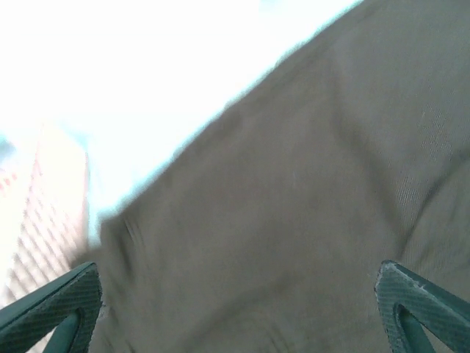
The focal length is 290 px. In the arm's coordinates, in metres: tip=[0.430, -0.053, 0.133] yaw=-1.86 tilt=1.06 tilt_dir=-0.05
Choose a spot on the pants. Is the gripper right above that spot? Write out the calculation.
Pants: at (294, 191)
Spot straight below the gripper: (314, 316)
Offset right in the image: about -0.003 m
Offset up in the image: about 0.097 m
Image right, in the arm's axes = (cos(yaw), sin(yaw)) = (cos(-1.86), sin(-1.86)) = (-0.285, -0.958)
Image up, in the arm's axes = (-sin(yaw), cos(yaw)) = (0.958, -0.285)
Move = offset right * image right + offset up * image up = -0.003 * (-0.285, -0.958) + 0.097 * (0.958, -0.285) = (0.094, -0.025) m
Goal = tip + move = (0.430, -0.053) + (0.094, -0.025) = (0.524, -0.078) m
Length of the move = sqrt(0.094^2 + (-0.025)^2) = 0.097 m
Lined up (within 0.02 m)? 0.097 >= 0.02, so no
